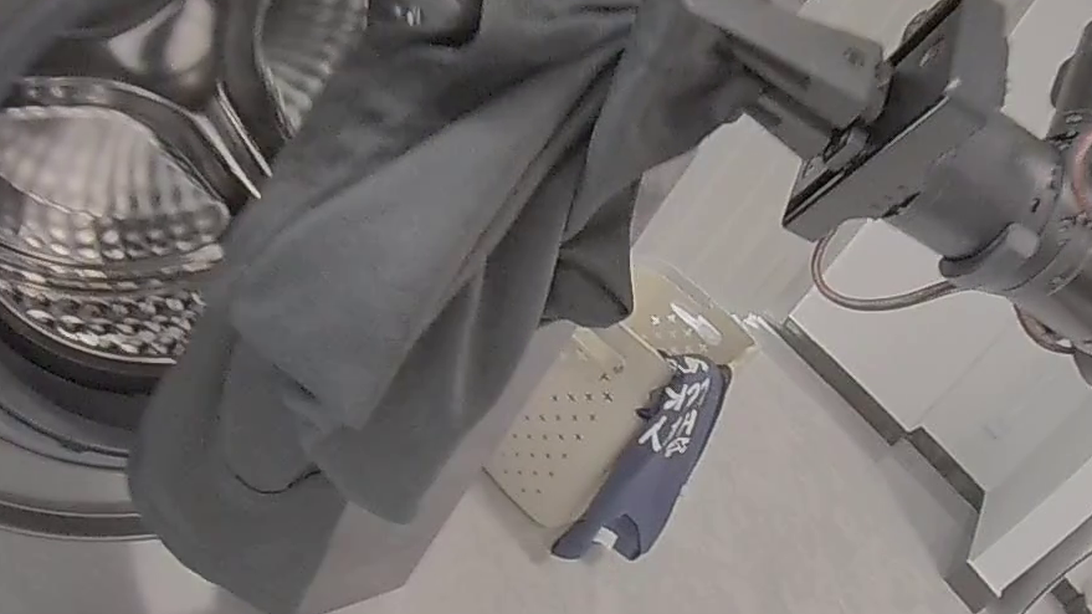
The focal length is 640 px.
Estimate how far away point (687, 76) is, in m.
0.181
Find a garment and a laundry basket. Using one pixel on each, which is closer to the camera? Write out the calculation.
Garment: pixel (447, 205), depth ≈ 16.9 cm
Laundry basket: pixel (554, 456), depth ≈ 91.6 cm
Depths: 16.9 < 91.6
Answer: garment
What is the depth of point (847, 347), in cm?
251.6
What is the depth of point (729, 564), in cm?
120.5
